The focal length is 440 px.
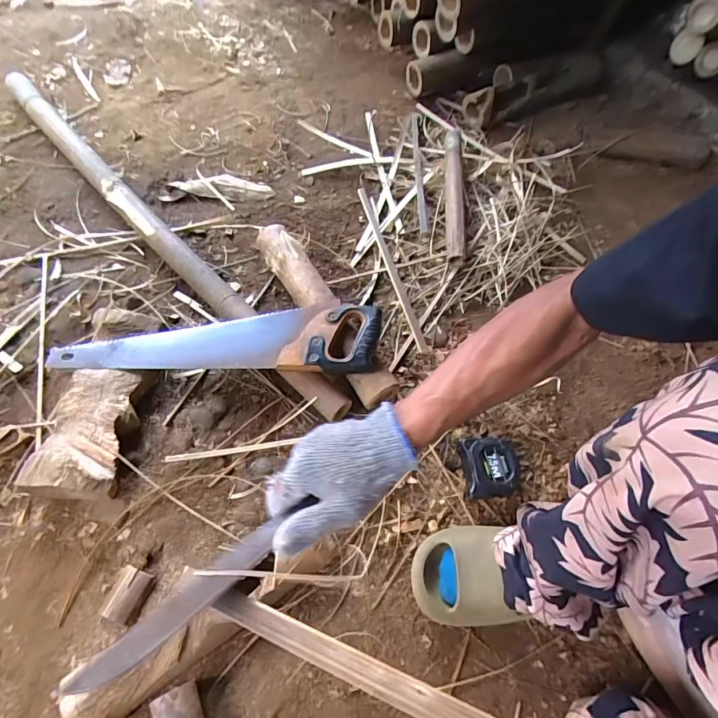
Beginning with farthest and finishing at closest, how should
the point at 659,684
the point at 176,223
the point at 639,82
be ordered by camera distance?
1. the point at 639,82
2. the point at 176,223
3. the point at 659,684

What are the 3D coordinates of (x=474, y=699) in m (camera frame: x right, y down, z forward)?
(0.132, 0.390, 0.500)

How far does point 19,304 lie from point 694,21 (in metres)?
1.453

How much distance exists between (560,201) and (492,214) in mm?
169

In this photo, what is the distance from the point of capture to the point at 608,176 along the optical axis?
3.361ft

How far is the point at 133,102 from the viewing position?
41.72 inches

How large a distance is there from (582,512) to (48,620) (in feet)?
2.027

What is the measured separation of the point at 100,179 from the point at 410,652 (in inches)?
37.58

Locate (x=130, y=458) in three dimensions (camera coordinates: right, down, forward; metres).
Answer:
(-0.327, 0.141, 0.623)

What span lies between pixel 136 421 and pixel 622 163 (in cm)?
117.9

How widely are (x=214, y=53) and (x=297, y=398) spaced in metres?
1.019

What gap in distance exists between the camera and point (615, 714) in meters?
0.437

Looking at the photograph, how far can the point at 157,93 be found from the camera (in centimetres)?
107.4

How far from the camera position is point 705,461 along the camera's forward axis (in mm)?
186

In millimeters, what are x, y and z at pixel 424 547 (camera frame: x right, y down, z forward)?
(85, 245, 567)

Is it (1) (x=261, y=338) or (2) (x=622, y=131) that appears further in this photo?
(2) (x=622, y=131)

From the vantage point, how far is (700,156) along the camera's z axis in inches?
41.32

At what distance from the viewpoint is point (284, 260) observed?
76.3 cm

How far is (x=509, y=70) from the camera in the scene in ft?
3.594

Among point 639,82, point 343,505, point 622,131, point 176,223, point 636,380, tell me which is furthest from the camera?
point 639,82

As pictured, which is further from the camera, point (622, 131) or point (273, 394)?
point (622, 131)

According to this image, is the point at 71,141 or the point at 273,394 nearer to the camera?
the point at 273,394

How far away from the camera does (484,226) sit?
0.883 metres
